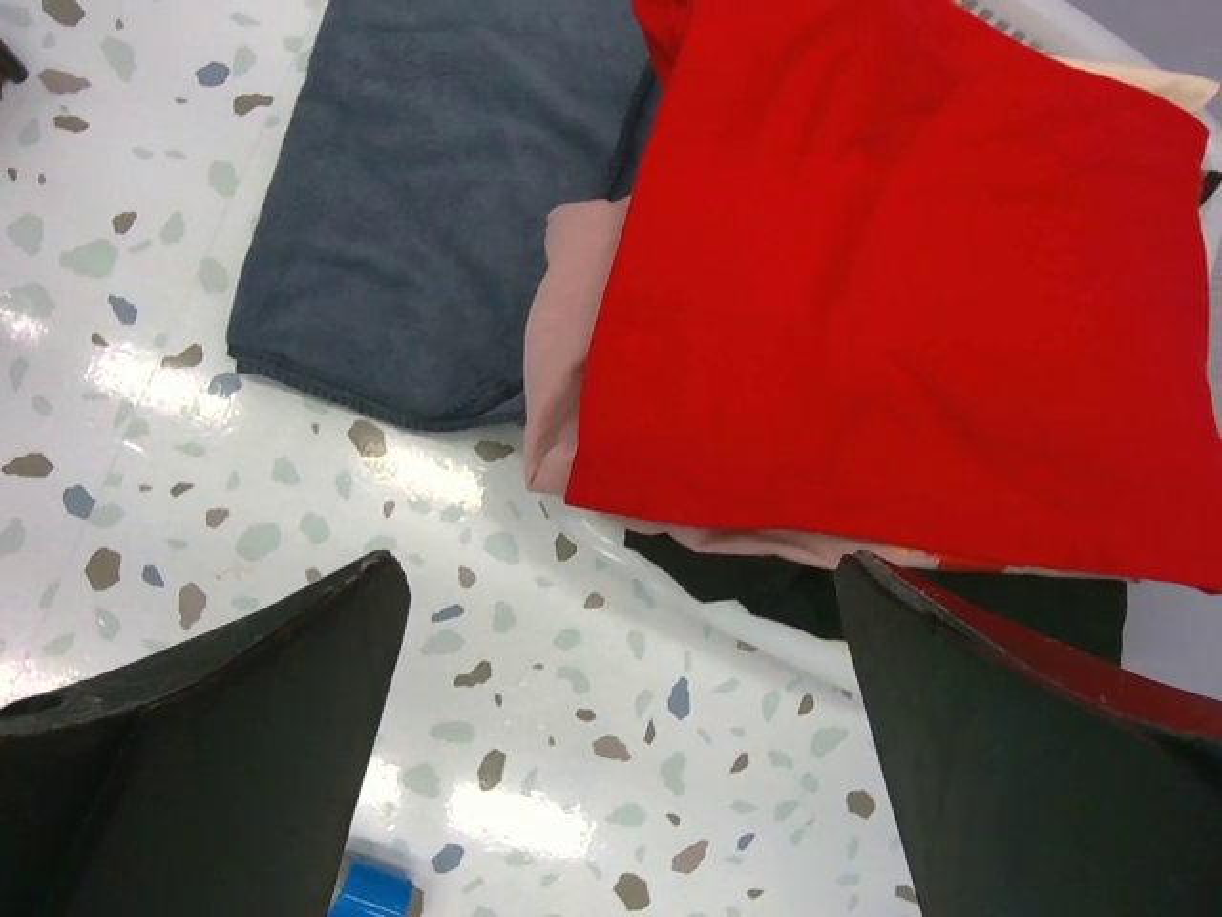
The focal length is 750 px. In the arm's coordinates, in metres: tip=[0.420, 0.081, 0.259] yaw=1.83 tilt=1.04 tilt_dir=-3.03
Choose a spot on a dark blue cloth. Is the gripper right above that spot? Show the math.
Dark blue cloth: pixel (451, 119)
Going straight down, the gripper lands at: (508, 573)
Offset right in the picture ≈ -0.036 m
Offset up in the picture ≈ 0.233 m
Picture right, in the arm's axes = (cos(yaw), sin(yaw)) = (cos(1.83), sin(1.83)) = (-0.256, 0.967)
Picture up, in the arm's axes = (-sin(yaw), cos(yaw)) = (-0.967, -0.256)
Move = offset right × picture right + offset up × picture up = -0.036 × (-0.256, 0.967) + 0.233 × (-0.967, -0.256) = (-0.216, -0.094) m
Target = tip + move = (0.420, 0.081) + (-0.216, -0.094) = (0.204, -0.013) m
Distance to move = √((-0.216)² + (-0.094)²) = 0.236 m
Lined up (within 0.02 m)? 0.236 ≥ 0.02, so no
